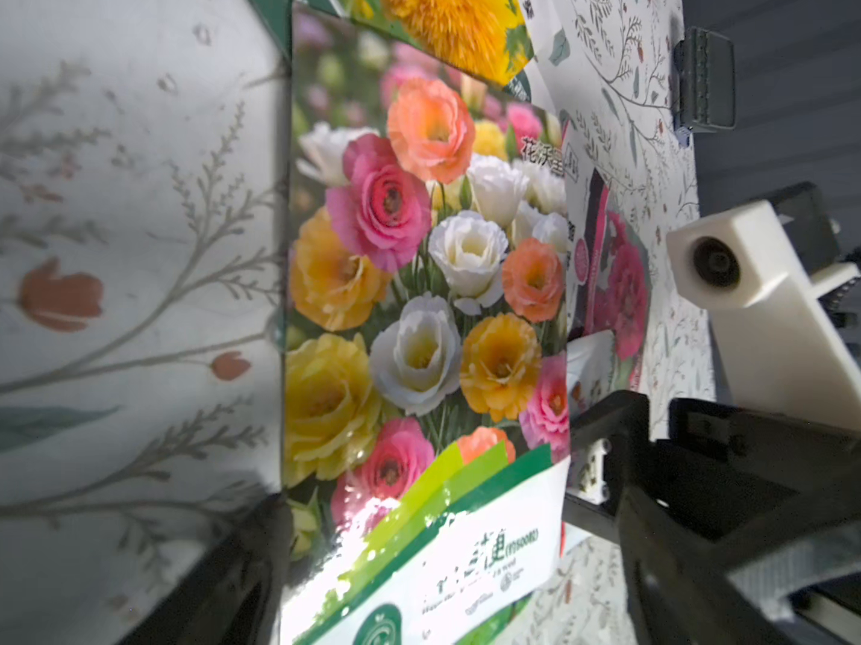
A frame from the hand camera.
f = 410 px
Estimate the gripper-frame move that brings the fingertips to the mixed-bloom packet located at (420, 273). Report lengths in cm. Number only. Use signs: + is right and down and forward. -0.8, -3.5, 5.0
